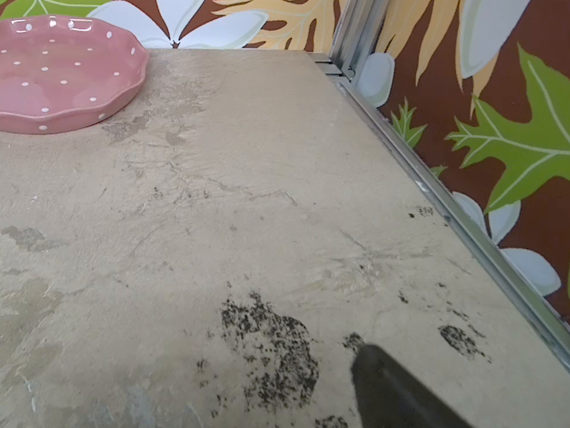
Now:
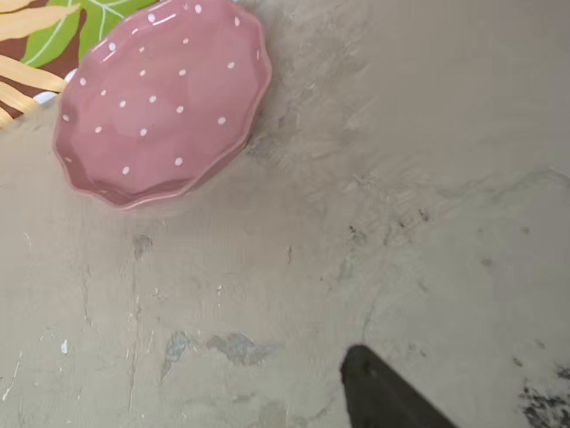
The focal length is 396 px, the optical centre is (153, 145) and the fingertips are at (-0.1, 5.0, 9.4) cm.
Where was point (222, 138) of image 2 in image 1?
[88, 108]
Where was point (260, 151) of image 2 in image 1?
[112, 129]
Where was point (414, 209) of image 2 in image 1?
[201, 190]
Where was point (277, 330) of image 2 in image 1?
[69, 233]
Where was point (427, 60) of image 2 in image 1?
[242, 121]
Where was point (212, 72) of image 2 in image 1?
[100, 73]
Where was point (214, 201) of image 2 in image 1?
[59, 145]
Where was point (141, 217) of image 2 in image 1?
out of view
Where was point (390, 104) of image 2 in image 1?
[211, 134]
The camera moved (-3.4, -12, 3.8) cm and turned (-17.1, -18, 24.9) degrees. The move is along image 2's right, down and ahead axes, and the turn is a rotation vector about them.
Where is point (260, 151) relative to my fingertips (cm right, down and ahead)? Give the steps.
Match in image 1: (112, 129)
Lens distortion: small
Without the rotation = (112, 129) rotated by (17.1, 18, -24.9) degrees = (206, 0)
Disparity in y = 0 - 151 = -151 px
Pixels from centre = 0 - 145 = -145 px
Depth = (focal length * move down - pixels from centre * move ahead) / disparity = (396 * (-12) - (-145) * 3.8) / (-151) = (-4752 - (-551)) / (-151) = -4201 / (-151) = 27.8 cm
Right of the camera = (x - centre x) * depth / focal length = (260 - 153) * 27.8 / 396 = 7.5 cm
Down from the camera = (y - centre y) * depth / focal length = (151 - 145) * 27.8 / 396 = 0.4 cm
From the fingertips = (right, down, depth) - fingertips = (7.5, 0.4, 27.8) - (-0.1, 5.0, 9.4) = (7.6, -4.6, 18.4) cm
Between the fingers? no
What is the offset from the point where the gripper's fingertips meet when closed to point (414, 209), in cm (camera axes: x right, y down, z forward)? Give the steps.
Match in image 1: (201, 190)
Lens distortion: small
Without the rotation = (201, 190) rotated by (17.1, 18, -24.9) degrees = (326, 15)
Disparity in y = 15 - 209 = -194 px
Pixels from centre = 15 - 145 = -130 px
Depth = (focal length * move down - pixels from centre * move ahead) / disparity = (396 * (-12) - (-130) * 3.8) / (-194) = (-4752 - (-494)) / (-194) = -4258 / (-194) = 21.9 cm
Right of the camera ≈ 14.4 cm
Down from the camera ≈ 3.3 cm
From the fingertips = (right, down, depth) - fingertips = (14.4, 3.3, 21.9) - (-0.1, 5.0, 9.4) = (14.5, -1.7, 12.5) cm
Between the fingers? no
